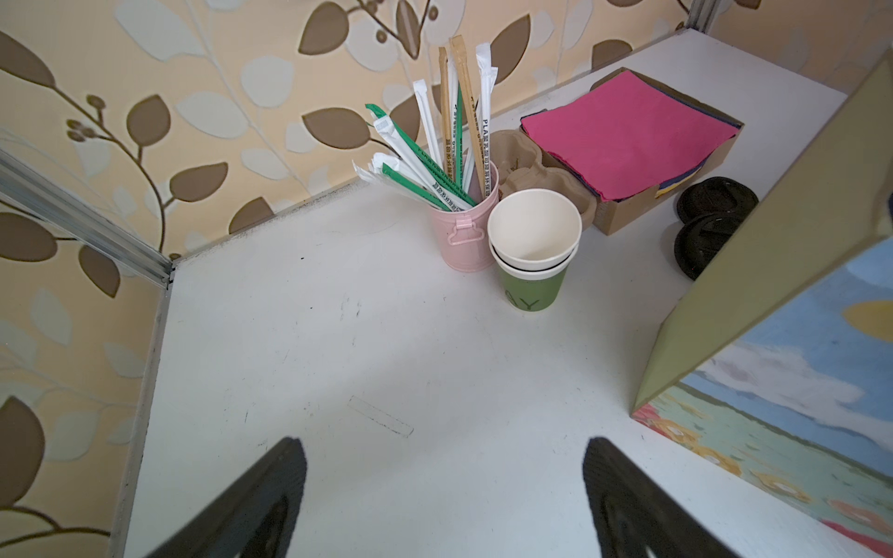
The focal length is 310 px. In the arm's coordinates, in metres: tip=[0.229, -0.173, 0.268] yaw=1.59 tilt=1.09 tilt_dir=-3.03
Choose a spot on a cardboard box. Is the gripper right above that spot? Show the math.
Cardboard box: at (615, 214)
Where the gripper would land: (489, 496)
Offset right in the image ≈ 0.185 m
Offset up in the image ≈ 0.271 m
Image right, in the arm's axes = (cos(yaw), sin(yaw)) = (cos(1.59), sin(1.59)) = (-0.019, 1.000)
Image up, in the arm's axes = (-sin(yaw), cos(yaw)) = (-1.000, -0.019)
Move = offset right * image right + offset up * image up = 0.185 * (-0.019, 1.000) + 0.271 * (-1.000, -0.019) = (-0.275, 0.180) m
Target = tip + move = (0.229, -0.173) + (-0.275, 0.180) = (-0.046, 0.007) m
Distance to move = sqrt((-0.275)^2 + 0.180^2) = 0.329 m
Lined up (within 0.02 m)? 0.329 >= 0.02, so no
